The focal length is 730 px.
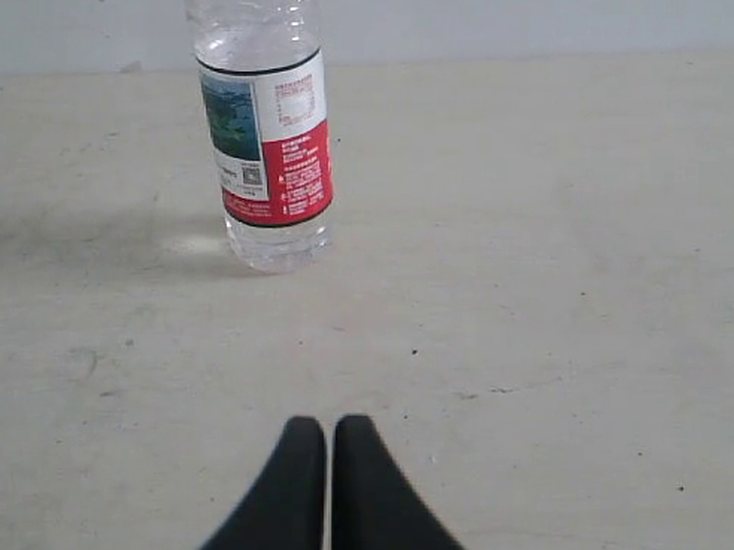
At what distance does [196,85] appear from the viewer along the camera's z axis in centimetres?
63.4

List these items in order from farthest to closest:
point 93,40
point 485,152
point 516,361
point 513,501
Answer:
point 93,40, point 485,152, point 516,361, point 513,501

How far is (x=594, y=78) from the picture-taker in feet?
1.996

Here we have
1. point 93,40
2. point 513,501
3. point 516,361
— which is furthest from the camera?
point 93,40

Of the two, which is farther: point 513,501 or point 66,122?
point 66,122

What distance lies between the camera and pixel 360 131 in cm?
55.4

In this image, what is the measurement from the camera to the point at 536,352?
363 mm

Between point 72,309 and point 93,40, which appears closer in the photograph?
point 72,309

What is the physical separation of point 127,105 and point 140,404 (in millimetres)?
345

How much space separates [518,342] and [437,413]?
0.062 meters

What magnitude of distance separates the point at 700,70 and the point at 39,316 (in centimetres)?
53.0

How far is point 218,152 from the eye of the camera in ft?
1.260

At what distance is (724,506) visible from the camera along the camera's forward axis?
0.294 metres

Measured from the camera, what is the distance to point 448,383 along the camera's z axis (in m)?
0.349

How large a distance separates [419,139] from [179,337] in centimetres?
24.7

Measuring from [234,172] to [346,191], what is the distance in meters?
0.118

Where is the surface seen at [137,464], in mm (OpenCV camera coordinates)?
(-100, 82, 318)

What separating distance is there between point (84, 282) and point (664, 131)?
1.324 feet

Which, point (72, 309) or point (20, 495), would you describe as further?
point (72, 309)

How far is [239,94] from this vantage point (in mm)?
352

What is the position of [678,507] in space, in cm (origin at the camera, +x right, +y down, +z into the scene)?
(12.1, 9.1, 29.4)

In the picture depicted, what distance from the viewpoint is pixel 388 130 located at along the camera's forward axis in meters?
0.554

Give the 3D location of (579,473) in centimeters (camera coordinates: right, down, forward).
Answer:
(8.7, 8.1, 30.7)
